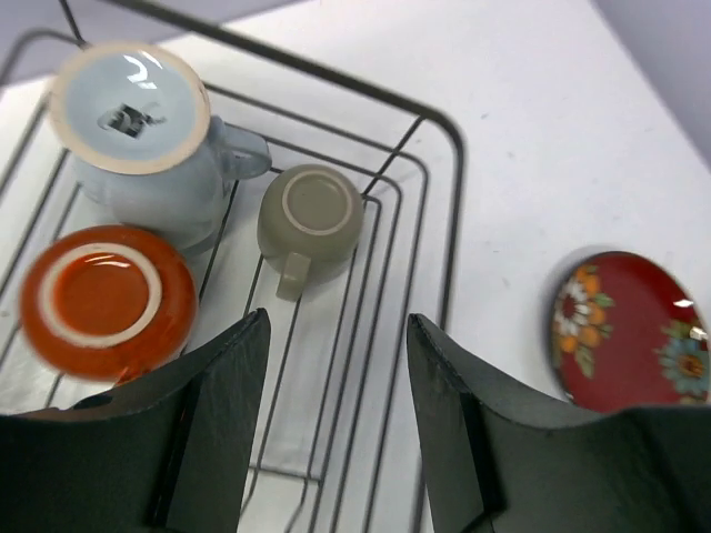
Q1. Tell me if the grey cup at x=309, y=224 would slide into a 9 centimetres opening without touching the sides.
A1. Yes.

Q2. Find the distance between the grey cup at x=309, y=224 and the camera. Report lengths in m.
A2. The grey cup at x=309, y=224 sits about 0.243 metres away.

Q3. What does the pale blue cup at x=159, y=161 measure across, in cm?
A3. I'd estimate 11.1 centimetres.

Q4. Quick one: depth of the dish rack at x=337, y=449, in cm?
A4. The dish rack at x=337, y=449 sits about 29.2 centimetres away.

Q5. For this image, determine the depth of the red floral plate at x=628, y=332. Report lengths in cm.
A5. About 36.6 centimetres.

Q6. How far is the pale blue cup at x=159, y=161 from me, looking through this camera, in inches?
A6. Depth: 7.5 inches.

